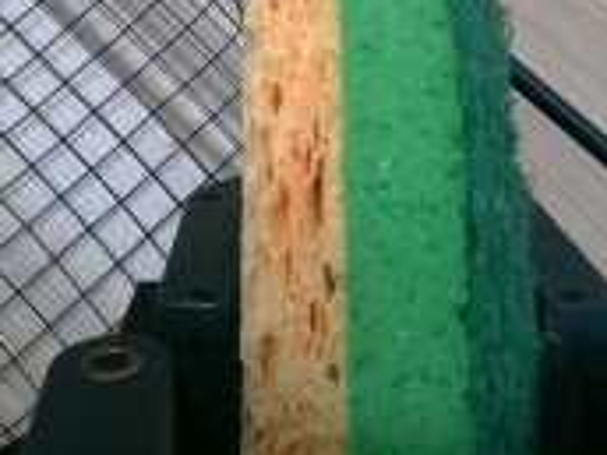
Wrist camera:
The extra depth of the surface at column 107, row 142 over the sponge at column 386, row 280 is 16.2 cm.
